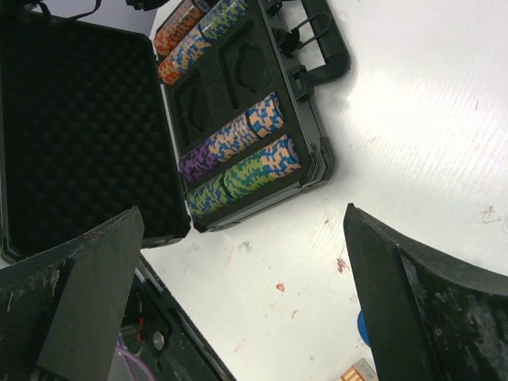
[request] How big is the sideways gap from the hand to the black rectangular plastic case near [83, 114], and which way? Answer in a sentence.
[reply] The side offset from the fingertips to the black rectangular plastic case near [83, 114] works out to 0.225 metres to the left.
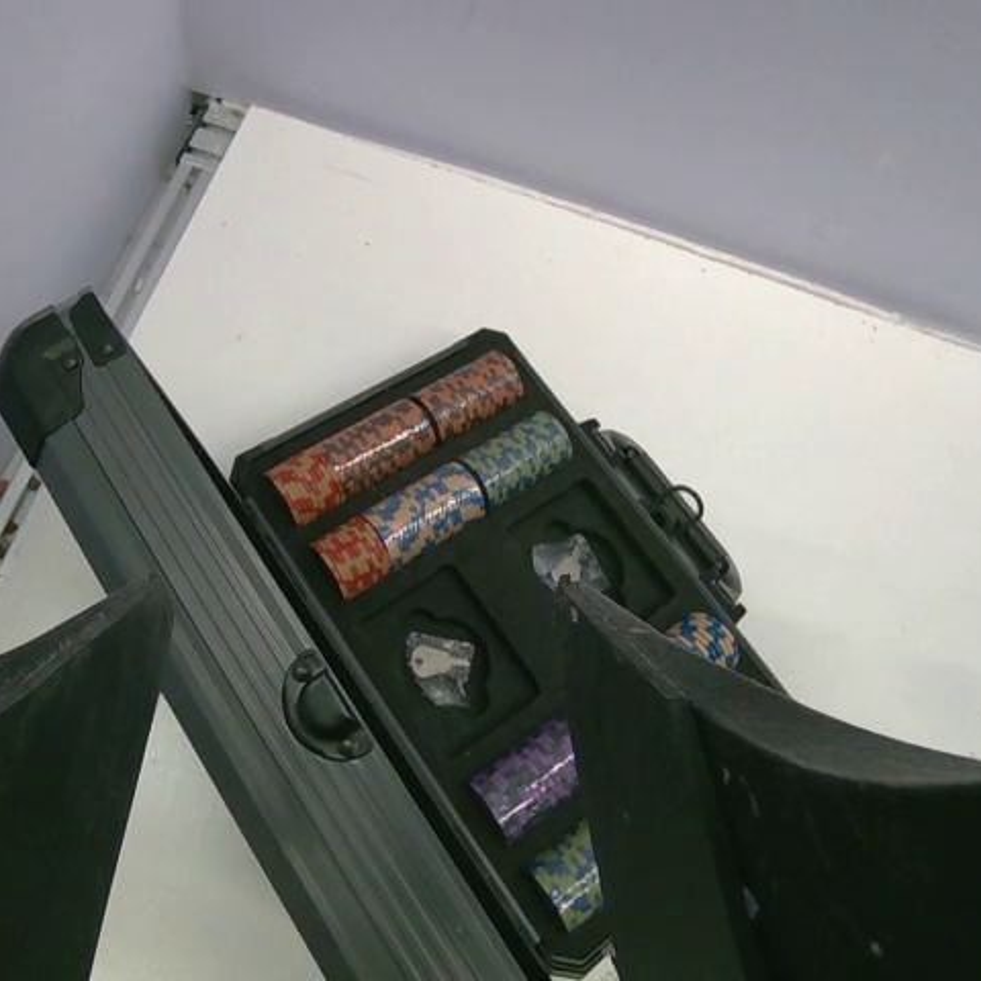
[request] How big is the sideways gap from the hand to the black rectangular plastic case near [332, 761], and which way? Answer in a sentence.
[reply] The side offset from the fingertips to the black rectangular plastic case near [332, 761] works out to 0.011 metres to the left.
